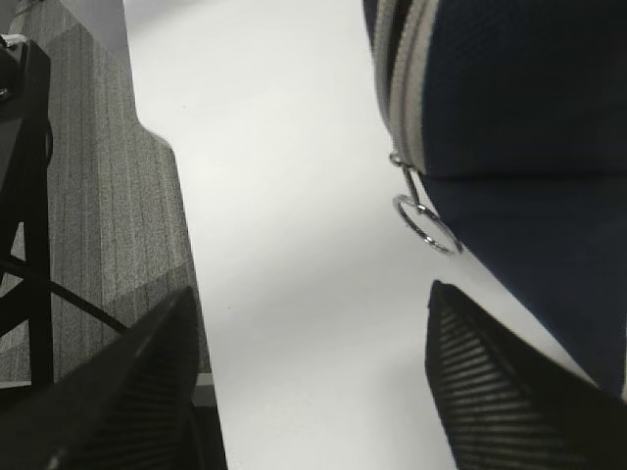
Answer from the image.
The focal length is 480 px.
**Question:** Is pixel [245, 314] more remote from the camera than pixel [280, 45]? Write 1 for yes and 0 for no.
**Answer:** 0

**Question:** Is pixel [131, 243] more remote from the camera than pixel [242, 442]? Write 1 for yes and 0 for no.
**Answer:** 1

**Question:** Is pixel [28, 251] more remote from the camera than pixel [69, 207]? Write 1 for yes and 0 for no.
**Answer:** 0

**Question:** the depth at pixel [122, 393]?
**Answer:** roughly 7.5 centimeters

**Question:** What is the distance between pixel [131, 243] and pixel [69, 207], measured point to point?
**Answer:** roughly 36.2 centimeters

